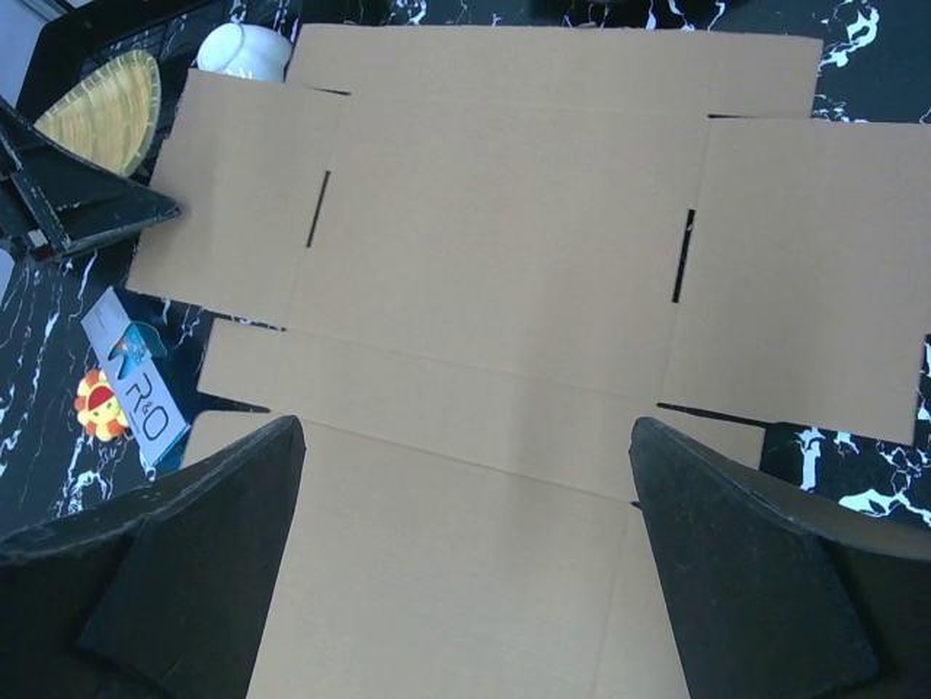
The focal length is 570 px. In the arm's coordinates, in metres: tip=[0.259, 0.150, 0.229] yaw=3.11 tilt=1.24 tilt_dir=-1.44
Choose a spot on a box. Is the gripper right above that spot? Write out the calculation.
Box: pixel (512, 241)
Going straight down, the gripper lands at: (622, 498)
Error right in the picture: about -0.052 m
Error up in the picture: about 0.169 m
Picture right, in the arm's axes = (cos(yaw), sin(yaw)) = (cos(3.11), sin(3.11)) = (-1.000, 0.032)
Picture up, in the arm's axes = (-sin(yaw), cos(yaw)) = (-0.032, -1.000)
Move = error right * picture right + error up * picture up = -0.052 * (-1.000, 0.032) + 0.169 * (-0.032, -1.000) = (0.047, -0.171) m
Goal = tip + move = (0.259, 0.150) + (0.047, -0.171) = (0.306, -0.021) m
Length of the move = sqrt(0.047^2 + (-0.171)^2) = 0.177 m
Lined up (within 0.02 m)? 0.177 >= 0.02, so no
